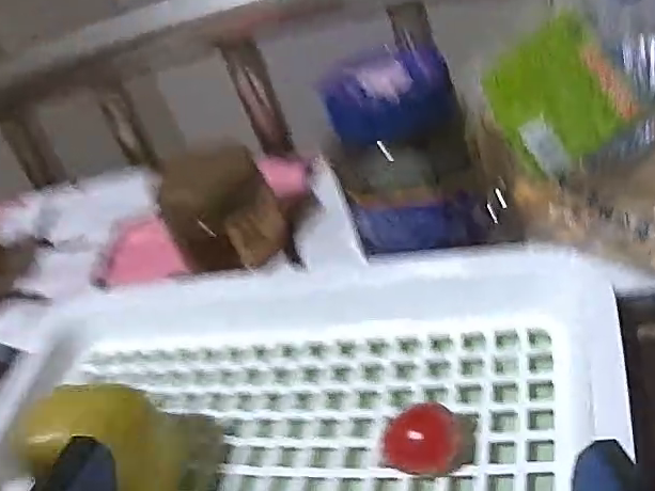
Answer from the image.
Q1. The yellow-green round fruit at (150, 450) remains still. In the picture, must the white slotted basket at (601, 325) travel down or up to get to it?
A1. Down.

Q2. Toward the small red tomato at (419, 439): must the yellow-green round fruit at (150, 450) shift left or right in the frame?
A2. Right.

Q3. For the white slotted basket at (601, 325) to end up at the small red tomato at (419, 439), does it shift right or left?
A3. Left.

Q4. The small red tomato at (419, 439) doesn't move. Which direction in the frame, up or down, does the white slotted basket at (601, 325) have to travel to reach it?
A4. Down.

